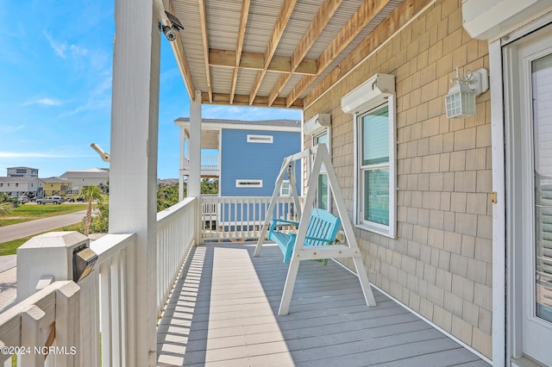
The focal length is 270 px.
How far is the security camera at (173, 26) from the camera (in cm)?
189.8
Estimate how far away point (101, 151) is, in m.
1.516
